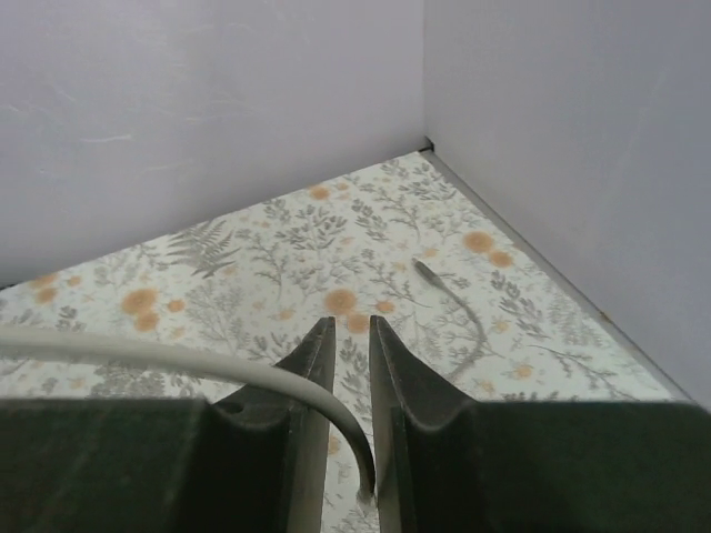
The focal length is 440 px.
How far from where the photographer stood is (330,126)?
69.0cm

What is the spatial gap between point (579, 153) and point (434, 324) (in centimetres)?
24.2

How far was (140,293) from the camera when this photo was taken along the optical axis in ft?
1.882

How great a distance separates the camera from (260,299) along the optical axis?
0.548 m

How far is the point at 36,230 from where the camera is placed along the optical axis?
61.3cm

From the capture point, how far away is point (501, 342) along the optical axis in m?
0.472

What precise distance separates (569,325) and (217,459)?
0.509 m

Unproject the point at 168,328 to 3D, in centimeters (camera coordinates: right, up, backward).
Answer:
(-22.8, -6.9, -52.9)

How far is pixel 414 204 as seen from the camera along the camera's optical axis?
0.645 meters

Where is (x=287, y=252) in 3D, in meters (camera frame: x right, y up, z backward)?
(-0.094, 0.026, -0.601)

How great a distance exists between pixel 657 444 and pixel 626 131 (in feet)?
1.518

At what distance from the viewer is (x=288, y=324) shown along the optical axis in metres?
0.516

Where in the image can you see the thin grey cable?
(223, 364)

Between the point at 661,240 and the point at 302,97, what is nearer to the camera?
the point at 661,240

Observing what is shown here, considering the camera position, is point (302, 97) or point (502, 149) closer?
point (502, 149)

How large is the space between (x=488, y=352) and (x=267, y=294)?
27.3 centimetres

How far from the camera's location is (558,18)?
16.98 inches

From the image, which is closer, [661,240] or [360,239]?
[661,240]
